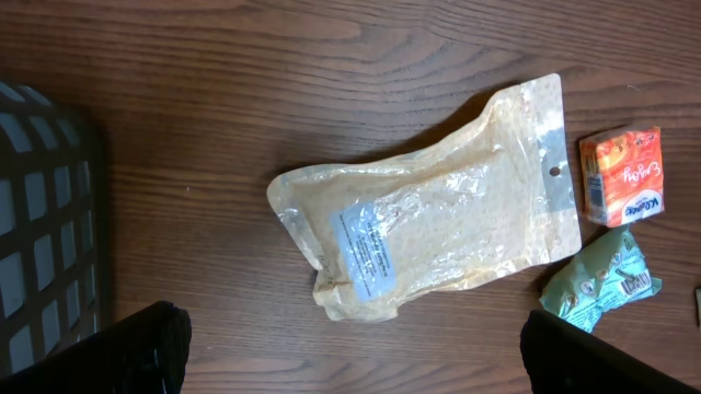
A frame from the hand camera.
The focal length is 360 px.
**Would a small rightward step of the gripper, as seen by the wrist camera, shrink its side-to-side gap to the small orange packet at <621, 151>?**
Yes.

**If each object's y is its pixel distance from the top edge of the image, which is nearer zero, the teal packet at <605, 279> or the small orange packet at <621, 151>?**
The small orange packet.

